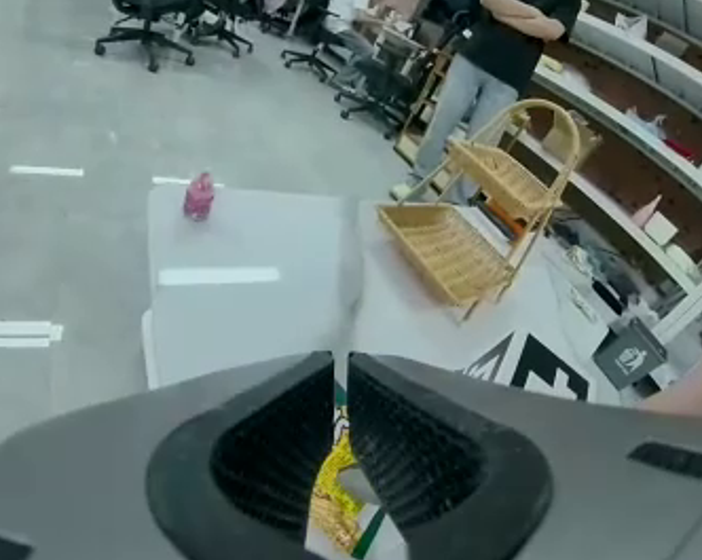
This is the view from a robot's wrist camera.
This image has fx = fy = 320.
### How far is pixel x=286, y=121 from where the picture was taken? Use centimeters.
173.5 cm

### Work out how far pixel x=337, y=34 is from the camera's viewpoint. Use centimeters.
232.7 cm

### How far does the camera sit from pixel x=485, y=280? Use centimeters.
59.2 cm

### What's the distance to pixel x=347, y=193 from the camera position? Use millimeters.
1505 mm

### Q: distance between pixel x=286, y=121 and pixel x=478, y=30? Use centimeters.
119.3 cm

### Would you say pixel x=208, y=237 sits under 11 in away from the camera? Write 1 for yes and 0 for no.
0

